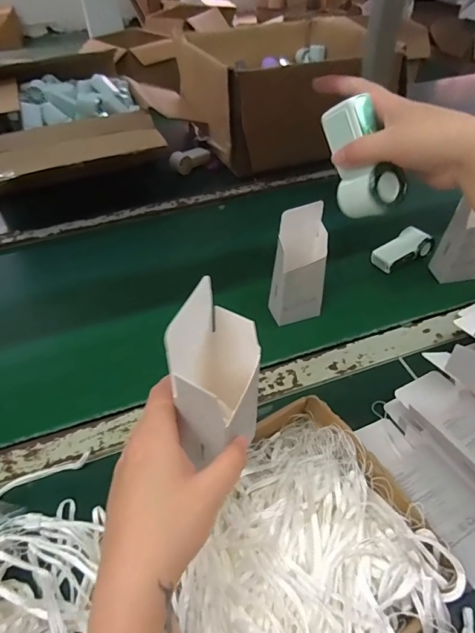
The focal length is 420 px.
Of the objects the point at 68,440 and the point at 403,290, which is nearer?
the point at 68,440

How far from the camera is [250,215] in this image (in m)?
0.796

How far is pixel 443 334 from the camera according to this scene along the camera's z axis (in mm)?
541

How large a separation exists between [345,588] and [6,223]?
866 mm

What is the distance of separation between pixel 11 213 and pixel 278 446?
744mm

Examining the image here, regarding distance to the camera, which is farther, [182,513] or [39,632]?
[39,632]

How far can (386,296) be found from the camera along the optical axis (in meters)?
0.652

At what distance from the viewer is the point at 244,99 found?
29.95 inches

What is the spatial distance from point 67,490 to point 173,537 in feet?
0.776

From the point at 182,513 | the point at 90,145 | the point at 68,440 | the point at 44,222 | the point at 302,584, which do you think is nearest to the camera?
the point at 182,513

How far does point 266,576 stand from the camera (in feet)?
1.013

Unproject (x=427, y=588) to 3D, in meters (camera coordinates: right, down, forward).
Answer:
(0.132, 0.189, 0.294)

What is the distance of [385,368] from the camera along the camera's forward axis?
1.675 feet

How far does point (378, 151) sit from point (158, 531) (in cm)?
30.2

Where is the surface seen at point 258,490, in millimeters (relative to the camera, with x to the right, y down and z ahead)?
(18, 154, 373)

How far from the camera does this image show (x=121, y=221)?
77.1cm

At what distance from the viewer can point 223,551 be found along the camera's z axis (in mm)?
331

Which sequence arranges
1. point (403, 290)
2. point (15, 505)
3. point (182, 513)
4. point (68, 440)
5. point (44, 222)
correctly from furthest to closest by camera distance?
point (44, 222)
point (403, 290)
point (68, 440)
point (15, 505)
point (182, 513)

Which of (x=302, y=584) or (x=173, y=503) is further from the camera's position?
(x=302, y=584)

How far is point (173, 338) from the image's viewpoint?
241mm

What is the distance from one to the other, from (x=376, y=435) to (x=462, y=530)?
0.117 m

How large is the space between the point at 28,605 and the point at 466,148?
46.9 centimetres

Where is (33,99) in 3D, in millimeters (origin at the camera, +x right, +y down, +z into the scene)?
(-436, -463, 903)
